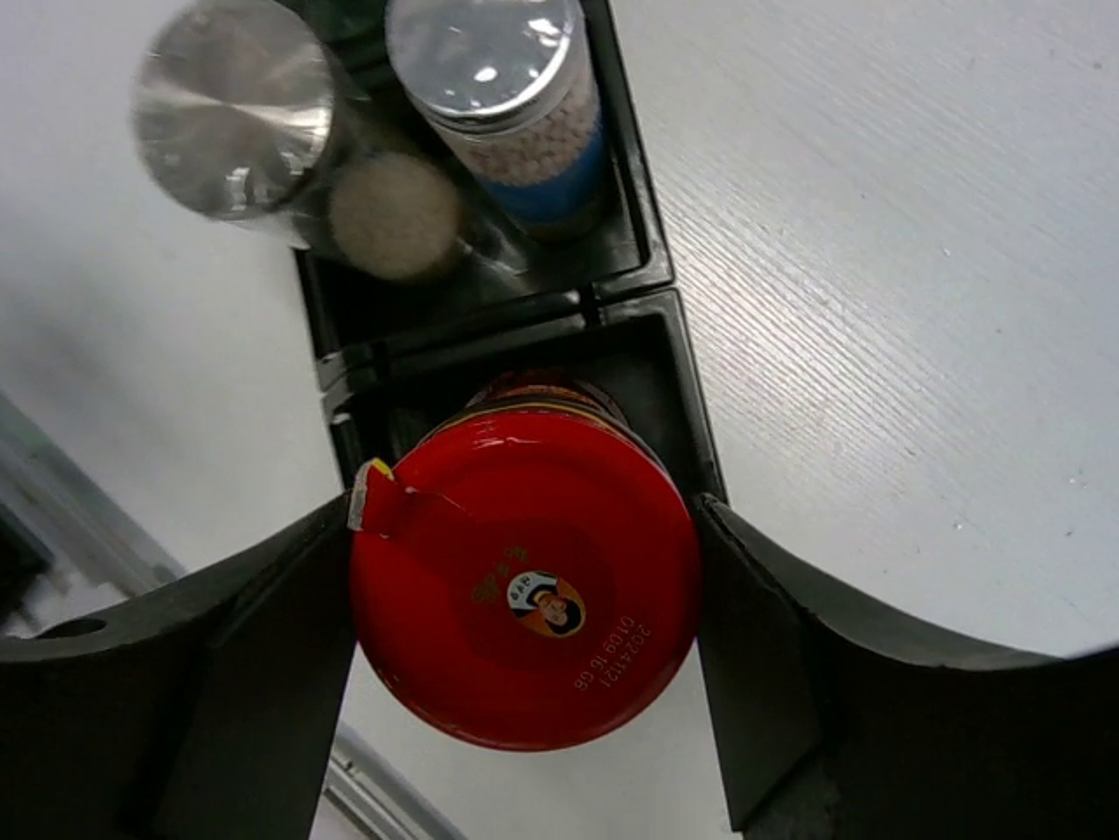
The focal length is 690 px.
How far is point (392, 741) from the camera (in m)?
0.366
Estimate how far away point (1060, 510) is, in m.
0.309
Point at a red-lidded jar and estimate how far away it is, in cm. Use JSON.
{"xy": [527, 567], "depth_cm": 12.0}
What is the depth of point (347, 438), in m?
0.322
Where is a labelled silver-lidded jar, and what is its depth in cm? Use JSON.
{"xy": [254, 130], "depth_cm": 20.5}
